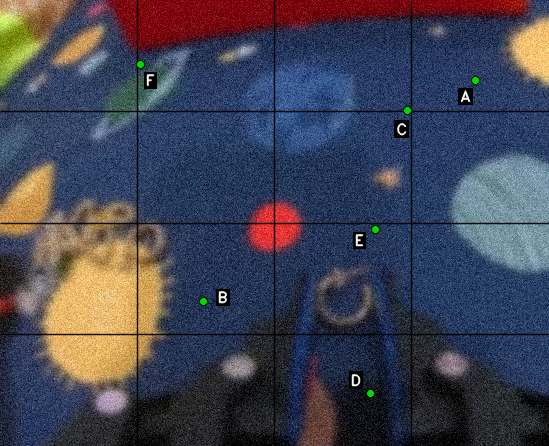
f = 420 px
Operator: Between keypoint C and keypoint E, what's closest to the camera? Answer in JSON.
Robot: {"estimate": "keypoint E"}
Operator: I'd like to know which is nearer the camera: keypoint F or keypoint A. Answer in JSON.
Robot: {"estimate": "keypoint A"}
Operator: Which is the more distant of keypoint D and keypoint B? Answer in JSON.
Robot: {"estimate": "keypoint B"}
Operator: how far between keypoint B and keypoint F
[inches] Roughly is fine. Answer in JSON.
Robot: {"estimate_in": 7}
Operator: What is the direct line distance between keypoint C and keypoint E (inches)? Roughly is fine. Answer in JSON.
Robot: {"estimate_in": 2}
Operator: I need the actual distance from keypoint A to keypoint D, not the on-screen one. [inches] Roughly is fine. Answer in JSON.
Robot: {"estimate_in": 5}
